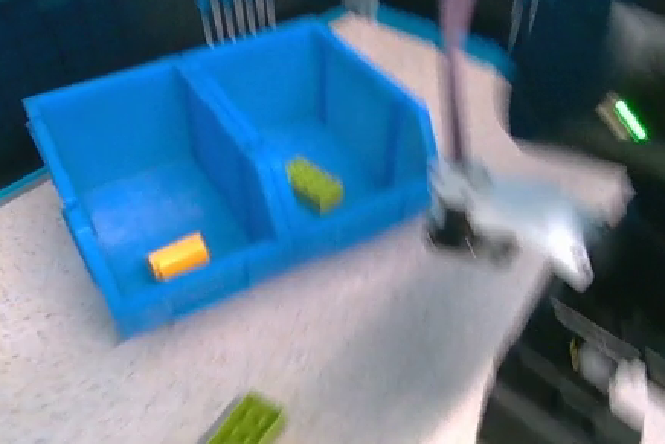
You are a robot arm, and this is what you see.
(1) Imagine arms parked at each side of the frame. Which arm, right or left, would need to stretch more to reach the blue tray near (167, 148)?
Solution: right
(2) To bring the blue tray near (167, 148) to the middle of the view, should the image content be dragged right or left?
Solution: right
